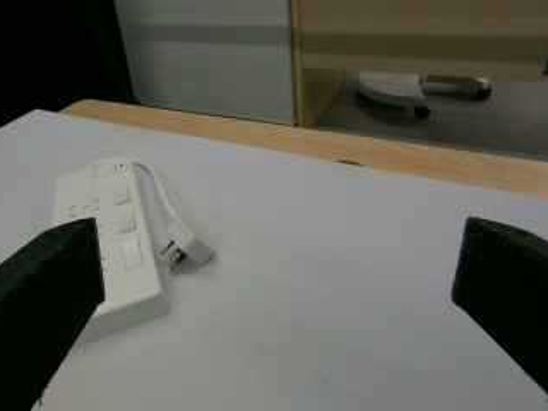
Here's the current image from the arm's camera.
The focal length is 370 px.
Q: How far does the power strip at <112, 245> lie from the point of view of this shot in cm? Digits only.
A: 30.1
Q: I need to know: is the spot at <334, 21> over 300 cm from the camera?
A: No
Q: Given 40 cm, is the spot at <14, 151> nearer the camera than that?
A: No
Q: What's the distance to the spot at <369, 326> from the camera position in cm? Digits only.
A: 25.8
Q: Let me know how far beyond the spot at <64, 387> the spot at <197, 24> sits along the viewing direction. Use cm. Digits only.
A: 128.2
Q: Relative to the camera, is the spot at <199, 110> nearer than the spot at <370, 372>?
A: No
